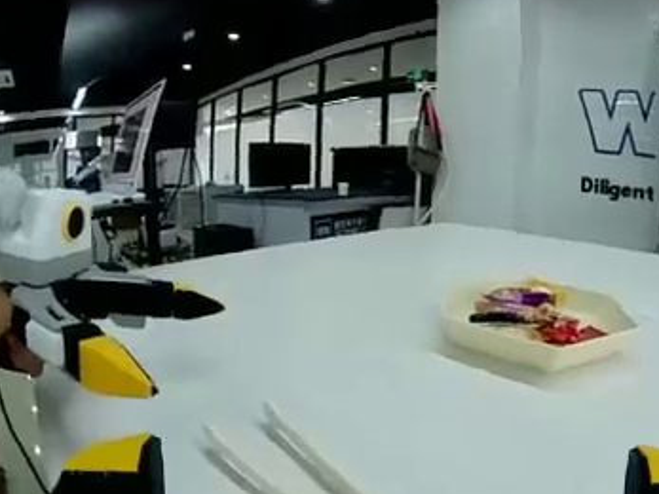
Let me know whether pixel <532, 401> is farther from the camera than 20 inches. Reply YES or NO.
NO.
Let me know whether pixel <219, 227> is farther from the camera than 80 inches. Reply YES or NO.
YES.
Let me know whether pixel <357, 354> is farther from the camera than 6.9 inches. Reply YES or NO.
YES.
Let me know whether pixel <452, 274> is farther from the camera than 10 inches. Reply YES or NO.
YES.
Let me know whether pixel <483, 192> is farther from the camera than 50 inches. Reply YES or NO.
YES.
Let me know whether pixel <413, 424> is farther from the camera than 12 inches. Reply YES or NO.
NO.
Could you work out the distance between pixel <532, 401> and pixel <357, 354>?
Roughly 6.3 inches.
